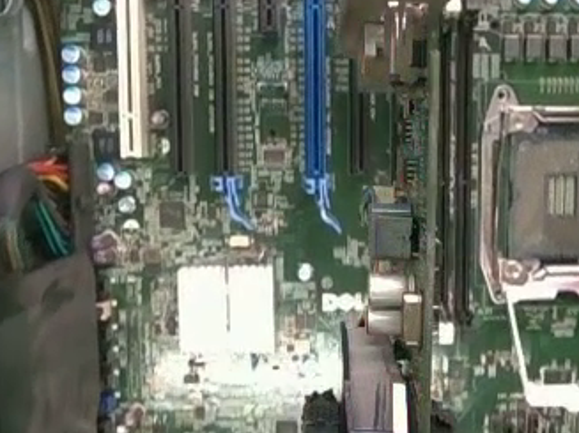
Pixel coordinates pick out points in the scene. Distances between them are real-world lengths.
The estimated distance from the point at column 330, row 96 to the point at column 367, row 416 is 9 inches.
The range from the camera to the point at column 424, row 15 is 5 inches.
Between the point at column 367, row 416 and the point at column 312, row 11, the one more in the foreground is the point at column 367, row 416.
